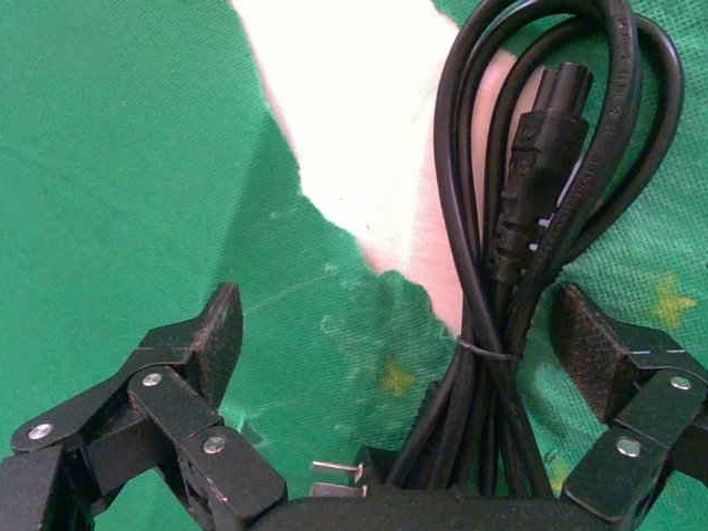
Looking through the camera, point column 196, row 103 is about 182 mm away.
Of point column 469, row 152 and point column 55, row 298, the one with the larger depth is point column 55, row 298.
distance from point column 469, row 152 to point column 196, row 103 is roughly 105 mm
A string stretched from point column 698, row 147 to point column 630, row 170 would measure 20 mm.
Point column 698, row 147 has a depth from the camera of 132 mm.
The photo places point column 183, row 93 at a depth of 183 mm.
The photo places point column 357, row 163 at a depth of 164 mm.
